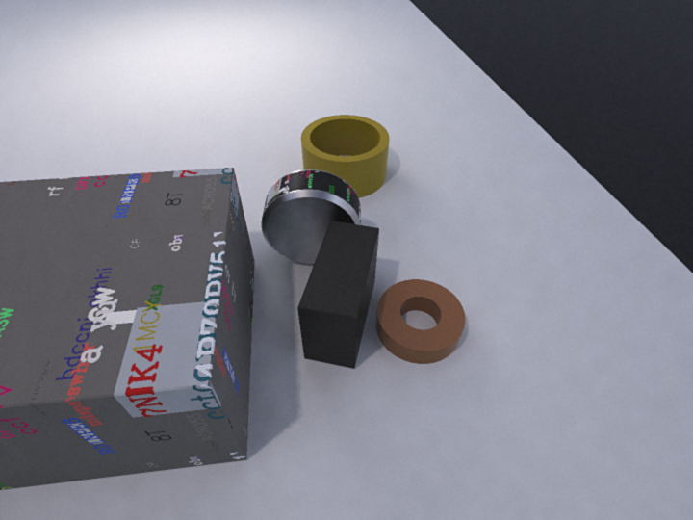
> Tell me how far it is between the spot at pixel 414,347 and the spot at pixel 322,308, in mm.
approximately 80 millimetres
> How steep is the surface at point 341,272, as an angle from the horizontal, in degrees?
approximately 0°
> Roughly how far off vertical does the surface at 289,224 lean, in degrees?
approximately 0°
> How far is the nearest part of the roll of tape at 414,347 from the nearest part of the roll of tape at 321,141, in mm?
approximately 137 millimetres
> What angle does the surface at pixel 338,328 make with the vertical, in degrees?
approximately 0°
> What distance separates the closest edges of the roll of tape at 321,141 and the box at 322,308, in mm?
approximately 108 millimetres
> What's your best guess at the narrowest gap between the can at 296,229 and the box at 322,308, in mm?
approximately 9 millimetres
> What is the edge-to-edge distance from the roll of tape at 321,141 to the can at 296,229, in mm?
approximately 63 millimetres
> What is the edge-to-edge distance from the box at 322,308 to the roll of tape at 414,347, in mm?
approximately 8 millimetres
